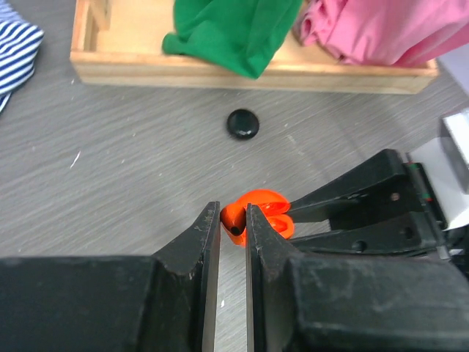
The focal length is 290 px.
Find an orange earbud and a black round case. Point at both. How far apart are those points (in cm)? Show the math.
Orange earbud: pixel (234, 226), depth ≈ 14.6 cm
Black round case: pixel (242, 123), depth ≈ 41.9 cm
Gap across the image ≈ 10.4 cm
Depth gap = 41.9 - 14.6 = 27.3 cm
Straight-line distance = sqrt(gap across the image^2 + depth gap^2) = sqrt(10.4^2 + 27.3^2) = 29.2 cm
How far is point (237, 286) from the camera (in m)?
0.37
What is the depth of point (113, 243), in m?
0.36
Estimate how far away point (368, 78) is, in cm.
46.1
